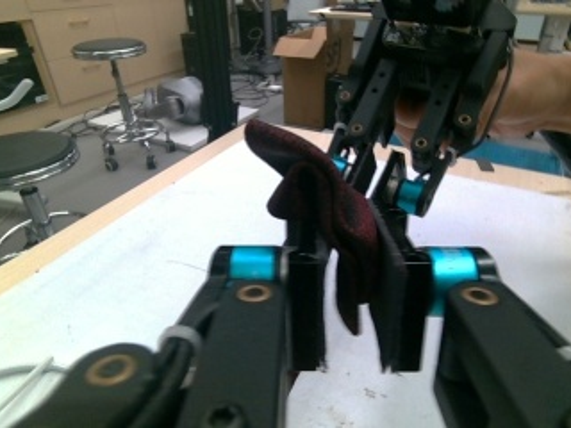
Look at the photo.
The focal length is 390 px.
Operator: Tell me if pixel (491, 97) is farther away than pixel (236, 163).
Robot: nope
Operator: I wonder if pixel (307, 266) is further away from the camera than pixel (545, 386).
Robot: yep
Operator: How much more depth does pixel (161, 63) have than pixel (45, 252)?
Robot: 281.1 cm
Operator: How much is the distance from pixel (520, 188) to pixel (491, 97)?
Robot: 40.0 cm
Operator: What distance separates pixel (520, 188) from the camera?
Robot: 53.9 cm
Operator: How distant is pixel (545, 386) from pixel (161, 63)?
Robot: 362.1 cm
